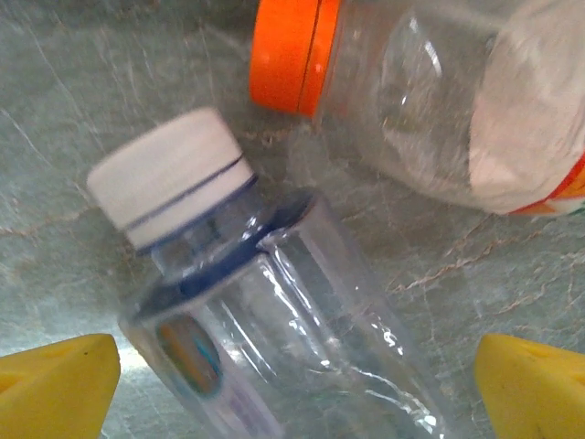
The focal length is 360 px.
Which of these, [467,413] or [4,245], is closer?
[4,245]

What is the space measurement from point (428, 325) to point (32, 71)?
0.493ft

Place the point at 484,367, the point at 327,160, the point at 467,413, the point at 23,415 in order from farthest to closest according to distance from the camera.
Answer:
the point at 467,413
the point at 327,160
the point at 484,367
the point at 23,415

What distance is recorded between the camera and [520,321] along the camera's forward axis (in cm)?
13.9

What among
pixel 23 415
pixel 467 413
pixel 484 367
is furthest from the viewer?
pixel 467 413

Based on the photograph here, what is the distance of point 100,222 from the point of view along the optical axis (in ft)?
0.35

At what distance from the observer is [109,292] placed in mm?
112

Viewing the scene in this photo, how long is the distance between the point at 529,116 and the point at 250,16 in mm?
78

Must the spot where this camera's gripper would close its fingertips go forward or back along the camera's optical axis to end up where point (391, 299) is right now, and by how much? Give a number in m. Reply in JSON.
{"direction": "forward", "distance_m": 0.035}

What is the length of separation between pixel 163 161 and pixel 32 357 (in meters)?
0.05

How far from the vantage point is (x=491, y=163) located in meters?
0.08

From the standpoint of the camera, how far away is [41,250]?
107 mm

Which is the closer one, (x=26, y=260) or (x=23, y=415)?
(x=23, y=415)

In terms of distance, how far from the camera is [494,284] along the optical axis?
13.4 centimetres

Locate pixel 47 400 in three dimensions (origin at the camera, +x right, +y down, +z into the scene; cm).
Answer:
(-4.8, 3.5, 6.8)

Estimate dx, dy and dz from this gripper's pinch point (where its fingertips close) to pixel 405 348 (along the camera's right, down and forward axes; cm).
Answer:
(4.0, 1.4, 3.9)

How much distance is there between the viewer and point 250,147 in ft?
0.36

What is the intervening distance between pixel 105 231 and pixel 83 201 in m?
0.01

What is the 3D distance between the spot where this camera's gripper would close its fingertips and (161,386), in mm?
59

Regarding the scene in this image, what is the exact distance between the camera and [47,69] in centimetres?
9.8

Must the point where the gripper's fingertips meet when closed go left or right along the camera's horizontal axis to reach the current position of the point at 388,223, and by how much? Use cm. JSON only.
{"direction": "right", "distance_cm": 3.1}

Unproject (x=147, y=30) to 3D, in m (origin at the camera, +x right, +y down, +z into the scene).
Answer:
(-0.042, -0.053, 0.100)

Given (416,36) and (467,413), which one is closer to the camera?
(416,36)

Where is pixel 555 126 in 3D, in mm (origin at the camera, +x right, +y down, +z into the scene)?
(51, -18, 70)

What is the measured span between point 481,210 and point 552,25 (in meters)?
0.07

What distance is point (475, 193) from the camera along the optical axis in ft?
0.28

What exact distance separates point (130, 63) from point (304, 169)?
59 millimetres
